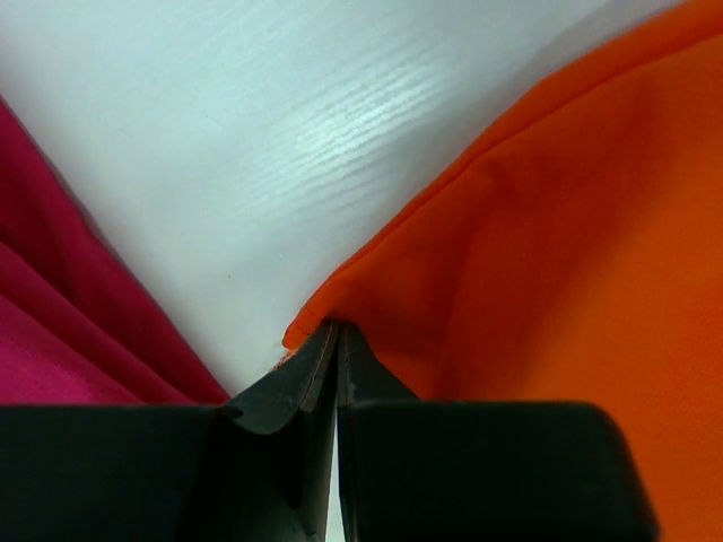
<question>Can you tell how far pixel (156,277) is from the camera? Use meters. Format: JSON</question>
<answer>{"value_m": 0.159}</answer>
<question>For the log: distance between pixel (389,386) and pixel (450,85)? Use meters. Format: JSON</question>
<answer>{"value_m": 0.077}</answer>
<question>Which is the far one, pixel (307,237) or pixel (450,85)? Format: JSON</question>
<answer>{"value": "pixel (307,237)"}</answer>
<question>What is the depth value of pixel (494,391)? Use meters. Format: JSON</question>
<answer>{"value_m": 0.147}</answer>
